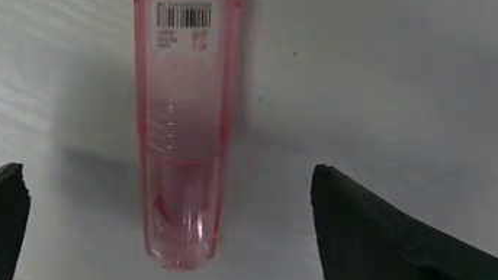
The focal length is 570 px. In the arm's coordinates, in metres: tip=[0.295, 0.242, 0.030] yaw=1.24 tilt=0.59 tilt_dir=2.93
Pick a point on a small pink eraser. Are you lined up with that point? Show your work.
Small pink eraser: pixel (188, 9)
Going straight down, the gripper lands at: (169, 173)
Gap right in the picture ~ 0.005 m
Gap up in the picture ~ 0.044 m
Picture right, in the arm's axes = (cos(yaw), sin(yaw)) = (cos(1.24), sin(1.24)) = (0.325, 0.946)
Picture up, in the arm's axes = (-sin(yaw), cos(yaw)) = (-0.946, 0.325)
Move = gap right * picture right + gap up * picture up = 0.005 * (0.325, 0.946) + 0.044 * (-0.946, 0.325) = (-0.040, 0.019) m
Goal = tip + move = (0.295, 0.242) + (-0.040, 0.019) = (0.255, 0.261) m
Distance to move = sqrt((-0.040)**2 + 0.019**2) = 0.044 m
Lined up (within 0.02 m)? 0.044 >= 0.02, so no
